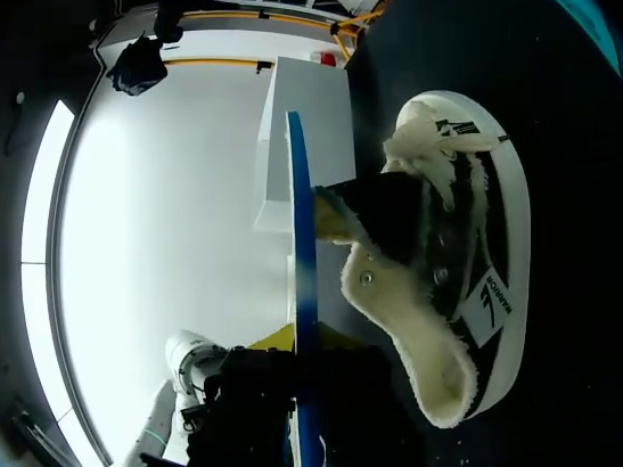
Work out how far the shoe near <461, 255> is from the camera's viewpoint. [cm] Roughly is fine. 10 centimetres
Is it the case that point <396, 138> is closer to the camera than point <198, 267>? yes
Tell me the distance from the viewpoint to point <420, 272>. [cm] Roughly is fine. 10 centimetres
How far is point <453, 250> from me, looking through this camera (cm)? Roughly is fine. 10 centimetres
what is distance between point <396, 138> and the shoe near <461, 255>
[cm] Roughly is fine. 7 centimetres
